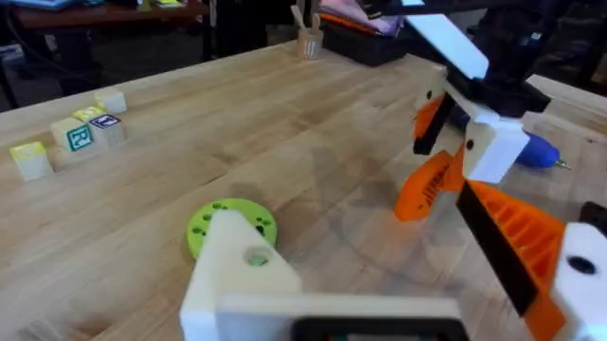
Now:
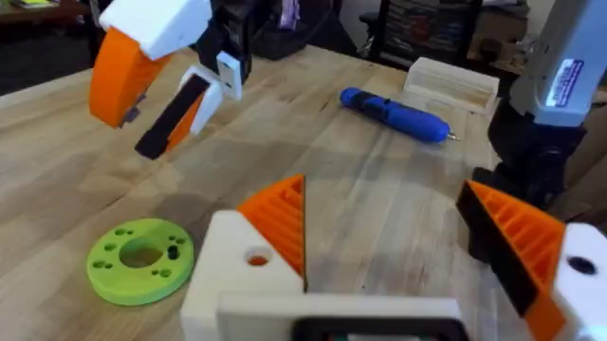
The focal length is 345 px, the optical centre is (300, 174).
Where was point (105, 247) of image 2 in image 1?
[203, 217]
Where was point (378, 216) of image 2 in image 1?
[463, 235]
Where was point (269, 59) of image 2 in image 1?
[367, 65]
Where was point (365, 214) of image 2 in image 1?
[448, 230]
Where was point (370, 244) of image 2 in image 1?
[450, 262]
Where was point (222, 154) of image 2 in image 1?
[311, 151]
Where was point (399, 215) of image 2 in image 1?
hidden
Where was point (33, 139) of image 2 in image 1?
[157, 118]
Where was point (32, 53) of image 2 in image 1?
[157, 46]
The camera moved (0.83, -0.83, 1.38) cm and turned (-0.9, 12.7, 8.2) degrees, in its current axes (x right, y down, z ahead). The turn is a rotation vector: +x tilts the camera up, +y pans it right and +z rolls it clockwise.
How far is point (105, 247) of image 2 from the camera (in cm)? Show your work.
Match in image 1: (203, 217)
Lens distortion: small
Corrected for the turn = (203, 217) rotated by (0.9, -12.7, -8.2) degrees = (122, 236)
Disparity in x = 122 - 105 = 17 px
Pixels from centre = 122 - 300 = -178 px
Depth = (focal length × move right - pixels from centre × move ahead) / disparity = (345 × 0.83 - (-178) × 1.38) / 17 = (286.35 - (-245.64)) / 17 = 531.99 / 17 = 31.3 cm
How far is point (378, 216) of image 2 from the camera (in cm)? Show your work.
Match in image 1: (463, 235)
Lens distortion: small
Corrected for the turn = (463, 235) rotated by (0.9, -12.7, -8.2) degrees = (383, 208)
Disparity in y = 208 - 216 = -8 px, too small to triangulate
Estimated depth ≈ 42.2 cm
